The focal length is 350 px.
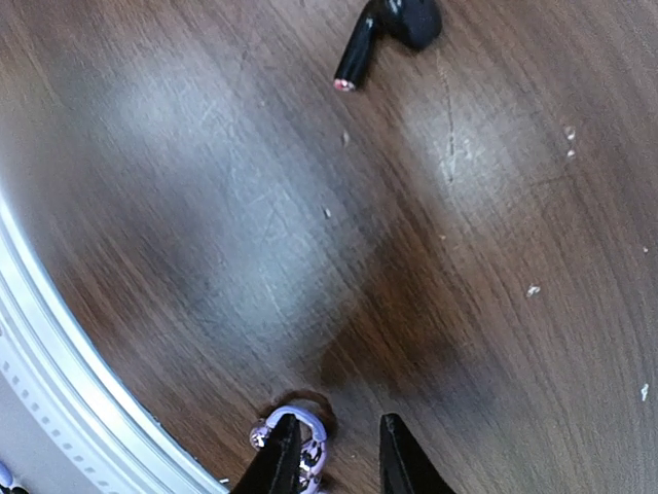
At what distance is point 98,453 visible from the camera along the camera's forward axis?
148 millimetres

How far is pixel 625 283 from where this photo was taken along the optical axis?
0.262ft

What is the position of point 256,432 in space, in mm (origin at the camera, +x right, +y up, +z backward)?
(-29, -69, -114)

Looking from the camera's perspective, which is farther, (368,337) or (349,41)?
(368,337)

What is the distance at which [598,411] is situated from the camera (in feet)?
0.303

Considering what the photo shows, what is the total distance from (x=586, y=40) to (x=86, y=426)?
0.881 feet

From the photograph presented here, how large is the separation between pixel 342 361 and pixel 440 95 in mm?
79

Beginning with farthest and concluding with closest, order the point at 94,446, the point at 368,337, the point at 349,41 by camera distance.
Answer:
the point at 94,446, the point at 368,337, the point at 349,41

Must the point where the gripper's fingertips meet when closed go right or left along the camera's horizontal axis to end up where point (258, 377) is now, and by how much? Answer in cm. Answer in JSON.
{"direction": "left", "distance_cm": 2.7}

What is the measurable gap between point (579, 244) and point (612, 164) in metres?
0.025

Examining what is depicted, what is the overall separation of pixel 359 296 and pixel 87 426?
174mm

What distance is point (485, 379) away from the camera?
95 mm

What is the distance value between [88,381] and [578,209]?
0.672 ft

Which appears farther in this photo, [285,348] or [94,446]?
[94,446]

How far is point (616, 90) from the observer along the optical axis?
6.6cm

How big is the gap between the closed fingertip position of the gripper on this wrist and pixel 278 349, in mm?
32

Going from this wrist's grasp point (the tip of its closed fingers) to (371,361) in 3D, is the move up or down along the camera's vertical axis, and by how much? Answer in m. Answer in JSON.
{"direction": "up", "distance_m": 0.020}

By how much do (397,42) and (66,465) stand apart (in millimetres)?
317

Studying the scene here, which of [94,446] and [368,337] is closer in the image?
[368,337]

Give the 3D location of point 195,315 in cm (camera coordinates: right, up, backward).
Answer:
(-4.5, -2.3, -10.6)

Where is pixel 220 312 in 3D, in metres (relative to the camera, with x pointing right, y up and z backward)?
(-0.035, -0.021, -0.104)

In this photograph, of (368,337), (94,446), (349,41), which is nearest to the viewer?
(349,41)

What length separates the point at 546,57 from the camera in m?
0.069

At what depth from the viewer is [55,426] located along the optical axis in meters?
0.152

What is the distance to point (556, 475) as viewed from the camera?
103mm

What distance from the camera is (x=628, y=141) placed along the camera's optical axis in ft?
0.228

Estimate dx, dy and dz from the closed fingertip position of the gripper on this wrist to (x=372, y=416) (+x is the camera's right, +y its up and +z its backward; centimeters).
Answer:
(1.1, -0.2, -1.3)
